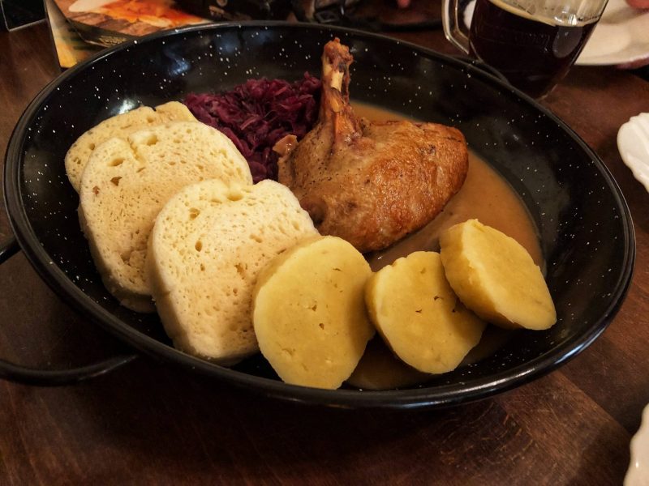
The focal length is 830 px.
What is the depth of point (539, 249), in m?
0.45
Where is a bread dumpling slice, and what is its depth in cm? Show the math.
Position in the image: (143, 194)
Edges: (96, 266), (197, 121)
Size in the image = √((197 − 96)² + (266 − 121)²) = 177 px
Physical size ≈ 8.4 cm
Depth = focal length × physical size / size in the image = 830 × 8.4 / 177 = 39.4 cm
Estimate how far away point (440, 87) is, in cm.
50.7
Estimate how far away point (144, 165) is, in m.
0.40
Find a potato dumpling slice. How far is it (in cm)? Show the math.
Position in the image: (314, 313)
Edges: (306, 385), (320, 236)
Size in the image = √((320 − 306)² + (385 − 236)²) = 150 px
Physical size ≈ 6.2 cm
Depth = focal length × physical size / size in the image = 830 × 6.2 / 150 = 34.3 cm
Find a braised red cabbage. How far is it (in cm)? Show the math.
Position in the image: (260, 117)
Edges: (199, 120), (317, 108)
Size in the image = √((317 − 199)² + (120 − 108)²) = 119 px
Physical size ≈ 7.0 cm
Depth = focal length × physical size / size in the image = 830 × 7.0 / 119 = 48.8 cm
